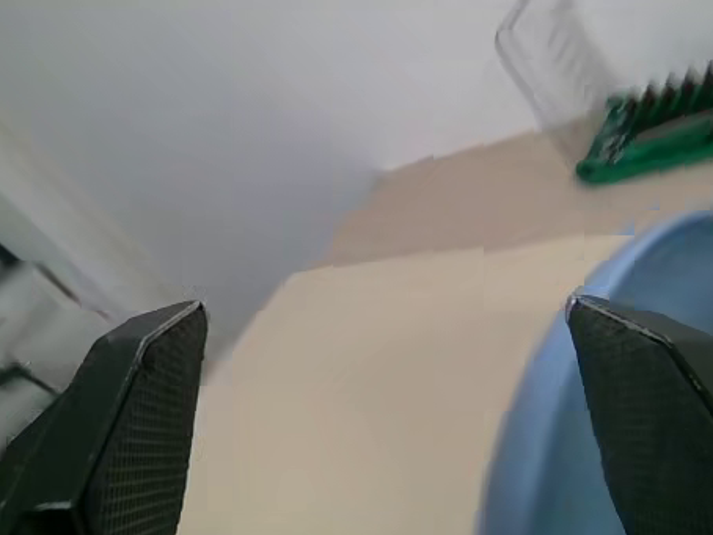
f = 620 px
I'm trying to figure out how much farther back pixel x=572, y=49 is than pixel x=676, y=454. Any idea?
Roughly 54.2 cm.
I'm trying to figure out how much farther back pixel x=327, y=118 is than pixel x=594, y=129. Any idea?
Roughly 22.8 cm.
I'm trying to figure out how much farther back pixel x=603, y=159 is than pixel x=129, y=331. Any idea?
Roughly 47.8 cm.
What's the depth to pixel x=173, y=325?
Roughly 8.6 cm.
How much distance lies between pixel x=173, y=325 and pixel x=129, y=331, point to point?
Roughly 0.7 cm.
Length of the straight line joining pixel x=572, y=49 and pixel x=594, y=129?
Roughly 8.0 cm.
